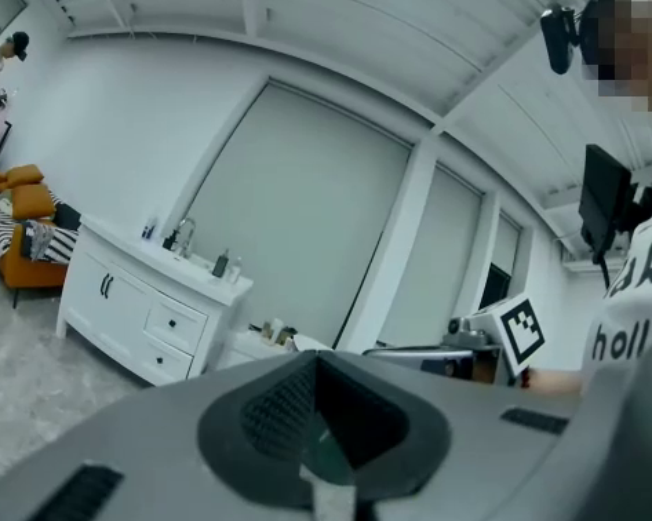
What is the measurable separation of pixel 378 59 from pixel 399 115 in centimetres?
53.3

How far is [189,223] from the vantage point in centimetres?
144.8

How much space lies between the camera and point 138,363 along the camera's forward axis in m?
0.787

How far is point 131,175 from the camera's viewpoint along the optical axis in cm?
119.3

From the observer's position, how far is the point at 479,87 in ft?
3.505

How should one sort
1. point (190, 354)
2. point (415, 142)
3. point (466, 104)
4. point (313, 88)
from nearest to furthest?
point (190, 354) → point (466, 104) → point (313, 88) → point (415, 142)

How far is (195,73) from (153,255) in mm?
1809

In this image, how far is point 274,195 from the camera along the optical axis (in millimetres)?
1601

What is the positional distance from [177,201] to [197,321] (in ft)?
3.167

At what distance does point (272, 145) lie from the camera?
1.597 m

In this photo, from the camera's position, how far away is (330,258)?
168.8 cm

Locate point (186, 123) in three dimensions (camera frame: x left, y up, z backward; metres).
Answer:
(1.128, 1.107, -1.289)

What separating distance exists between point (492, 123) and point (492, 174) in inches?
23.30

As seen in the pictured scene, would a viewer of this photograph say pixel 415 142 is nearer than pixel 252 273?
No

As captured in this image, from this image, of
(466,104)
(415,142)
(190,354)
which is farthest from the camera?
(415,142)

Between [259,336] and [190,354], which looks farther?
[259,336]

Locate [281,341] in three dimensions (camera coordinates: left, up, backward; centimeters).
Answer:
(32.4, -60.2, -147.7)

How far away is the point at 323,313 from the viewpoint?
5.502 feet

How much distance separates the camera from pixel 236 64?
4.508 ft

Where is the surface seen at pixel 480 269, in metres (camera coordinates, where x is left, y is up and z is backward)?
(-1.506, -0.101, -1.777)

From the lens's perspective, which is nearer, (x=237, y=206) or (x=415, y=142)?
(x=237, y=206)

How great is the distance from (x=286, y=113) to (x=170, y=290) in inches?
67.82

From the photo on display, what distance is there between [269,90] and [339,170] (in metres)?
1.081
